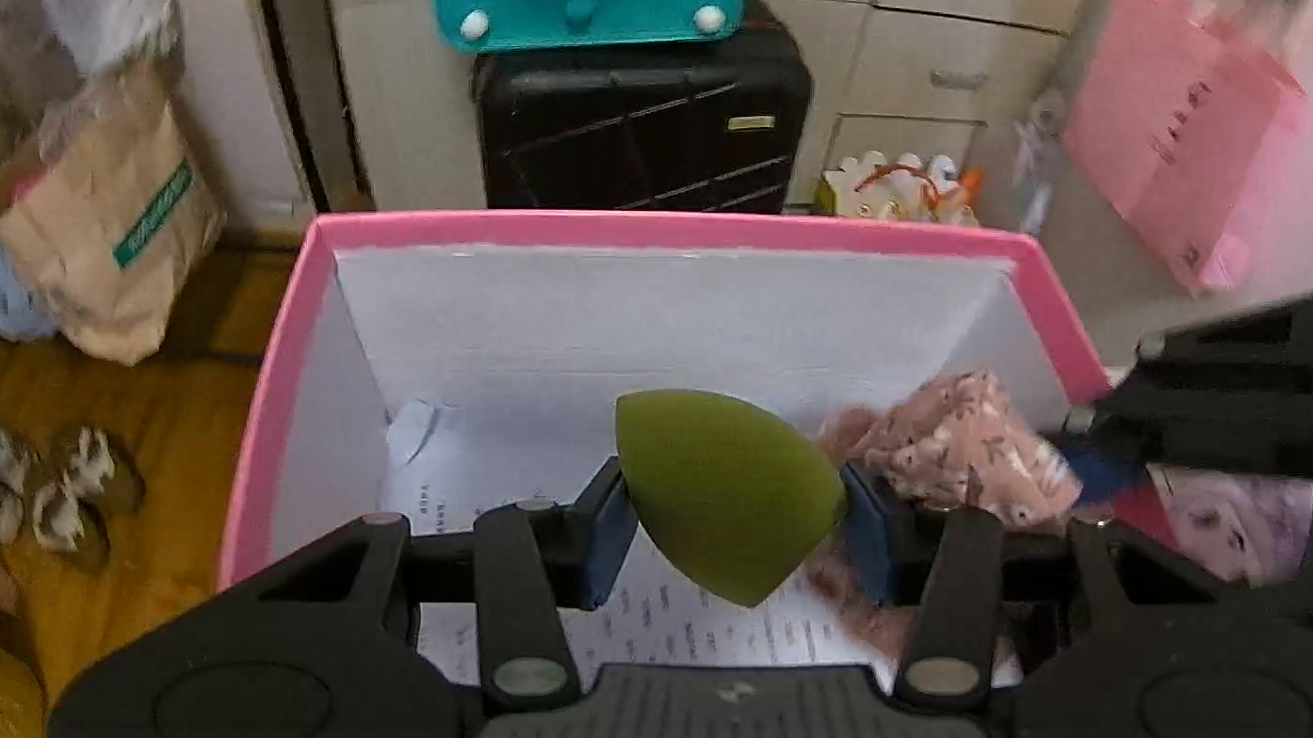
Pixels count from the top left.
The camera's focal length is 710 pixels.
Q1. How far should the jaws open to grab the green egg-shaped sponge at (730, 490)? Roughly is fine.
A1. 2 inches

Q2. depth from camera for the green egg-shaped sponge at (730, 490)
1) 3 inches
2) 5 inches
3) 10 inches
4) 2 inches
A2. 2

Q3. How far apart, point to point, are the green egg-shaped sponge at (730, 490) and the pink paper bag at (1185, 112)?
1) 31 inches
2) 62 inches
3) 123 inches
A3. 1

